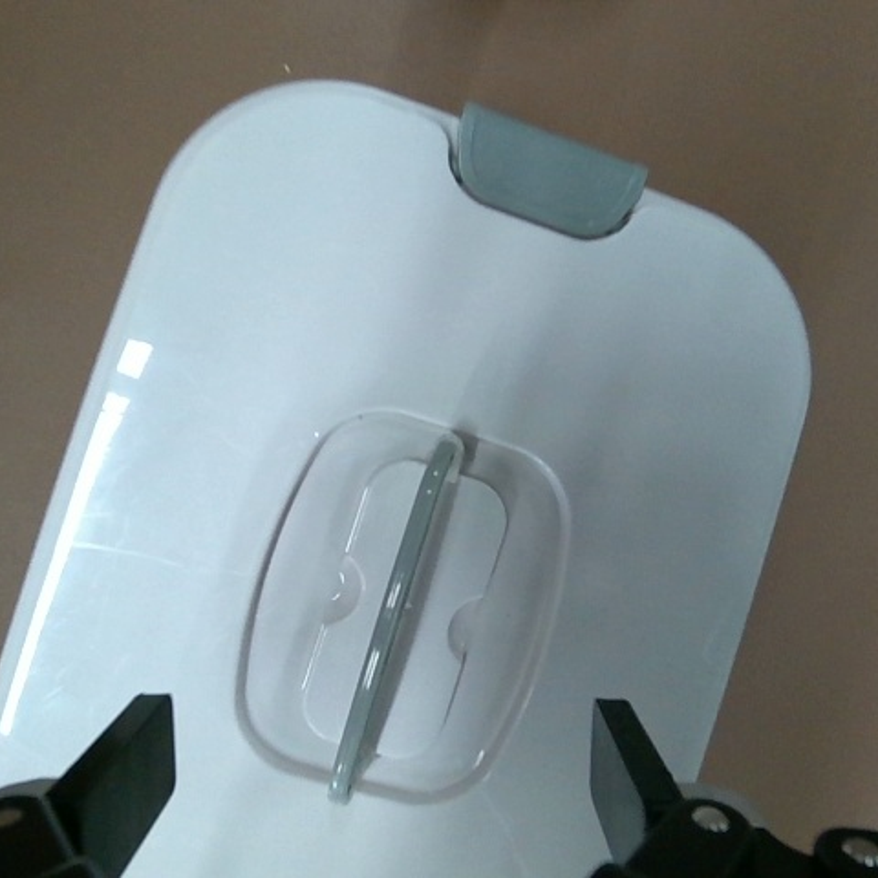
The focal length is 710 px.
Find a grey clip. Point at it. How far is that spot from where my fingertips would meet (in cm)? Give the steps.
Where the fingertips would meet: pixel (385, 714), depth: about 16.4 cm
Grey clip: pixel (520, 169), depth: about 24.5 cm
Ahead = object depth - fingertip depth = 24.5 - 16.4 = 8.1 cm
Right of the fingertips: about 4.2 cm
Down from the fingertips: about -15.8 cm
Total distance = sqrt(ahead^2 + right^2 + down^2) = sqrt(8.1^2 + 4.2^2 + (-15.8)^2) = 18.2 cm
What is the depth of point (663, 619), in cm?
25.1
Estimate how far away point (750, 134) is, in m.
0.40
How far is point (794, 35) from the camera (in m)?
0.40
